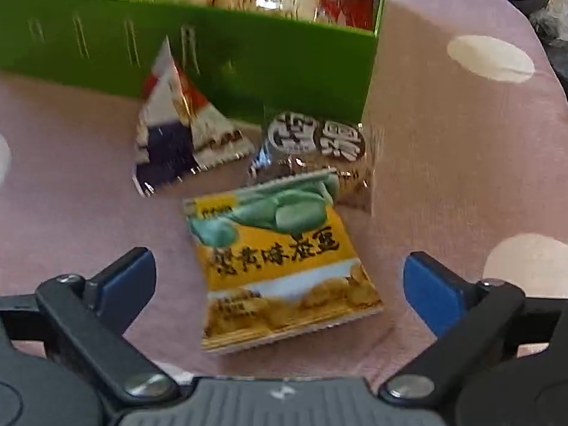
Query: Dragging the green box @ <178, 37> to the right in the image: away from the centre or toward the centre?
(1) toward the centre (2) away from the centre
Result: 1
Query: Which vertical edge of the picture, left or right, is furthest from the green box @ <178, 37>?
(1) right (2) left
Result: 1
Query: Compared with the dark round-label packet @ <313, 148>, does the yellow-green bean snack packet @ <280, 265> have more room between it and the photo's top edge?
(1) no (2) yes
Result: 2
